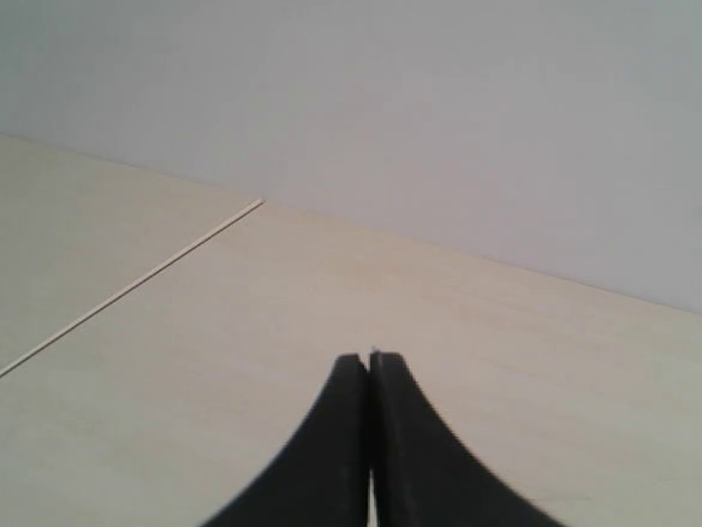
Work out whether the spot at pixel [262, 389] or the spot at pixel [368, 144] is the more distant one. Answer: The spot at pixel [368, 144]
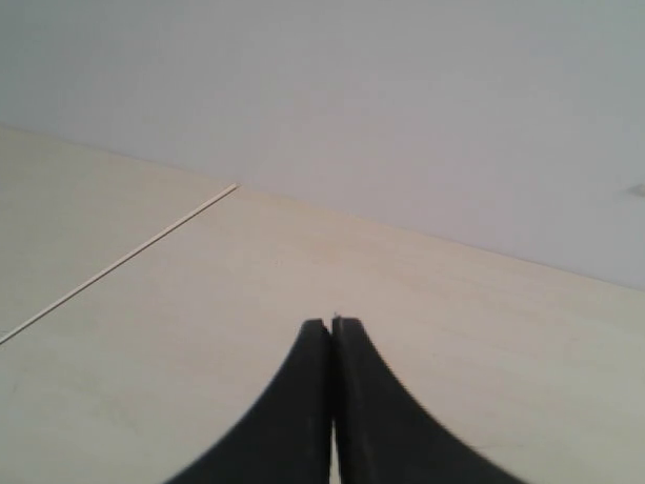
Work out whether the spot at pixel [125, 350] or the spot at pixel [557, 356] is the more distant one. Answer: The spot at pixel [557, 356]
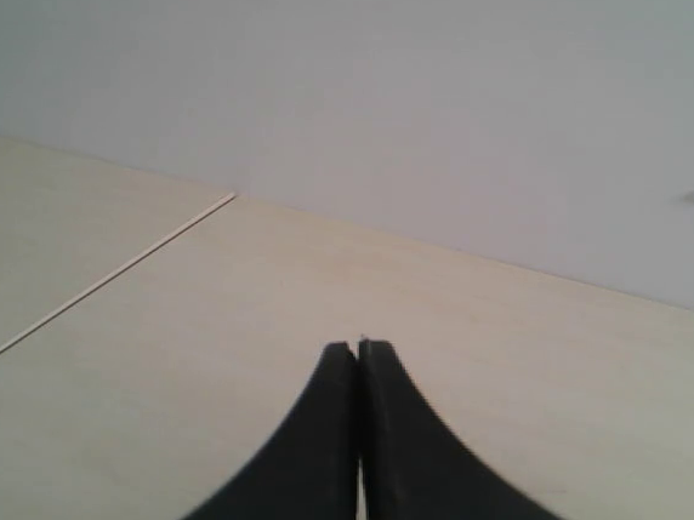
Work out whether the spot at pixel [387, 0] or the spot at pixel [211, 79] is the more distant one. Answer: The spot at pixel [211, 79]
